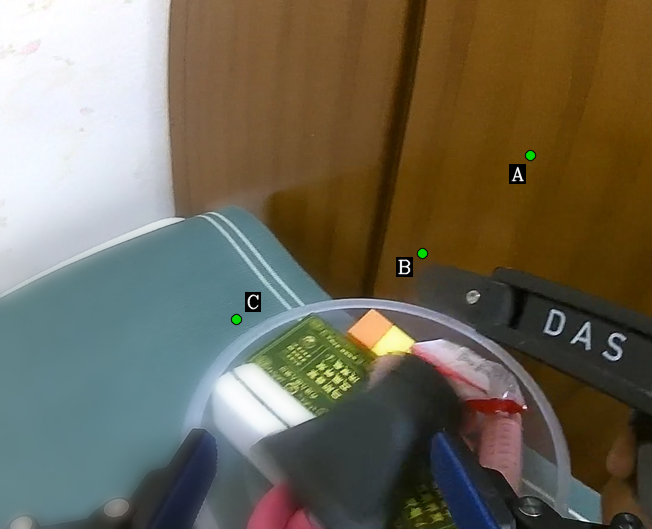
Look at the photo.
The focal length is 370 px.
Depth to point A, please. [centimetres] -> approximately 19.4 cm
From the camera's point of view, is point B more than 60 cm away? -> no
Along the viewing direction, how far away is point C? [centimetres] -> approximately 27.2 cm
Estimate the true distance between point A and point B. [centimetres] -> approximately 11.5 cm
